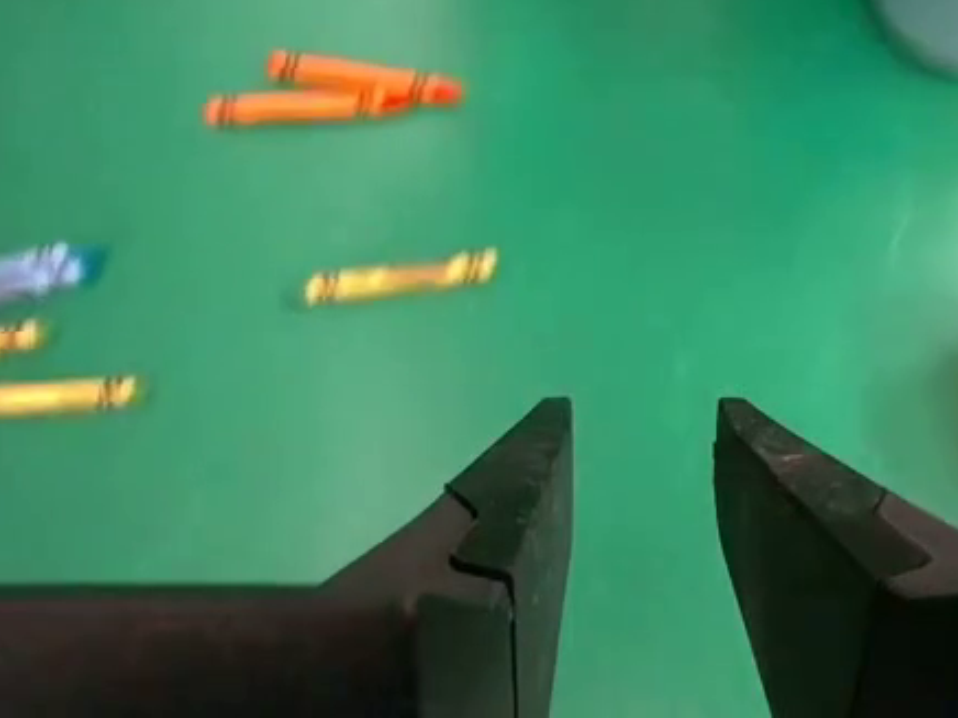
Aiming the tool tip at the orange-red crayon at column 297, row 69 without moving forward requires 0.148 metres left and 0.048 metres up.
The distance separating the yellow-gold crayon at column 370, row 282 from the fingertips is 0.223 metres.
